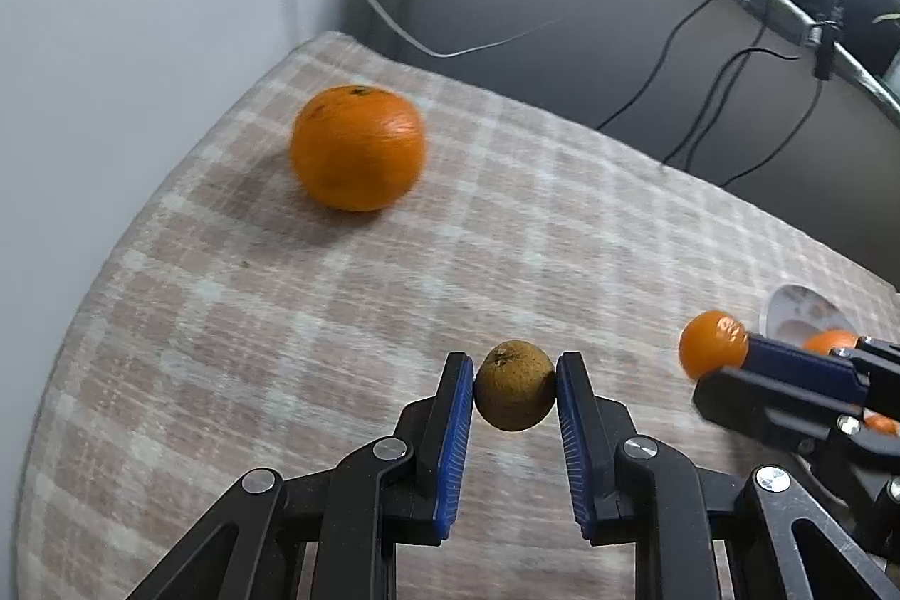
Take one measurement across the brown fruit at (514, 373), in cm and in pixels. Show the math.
Real size ≈ 2.7 cm
Endpoints: (514, 339), (514, 431)
Size in the image = 431 - 339 = 92 px
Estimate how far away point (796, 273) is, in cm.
36.4
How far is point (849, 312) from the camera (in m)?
0.368
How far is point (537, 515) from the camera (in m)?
0.157
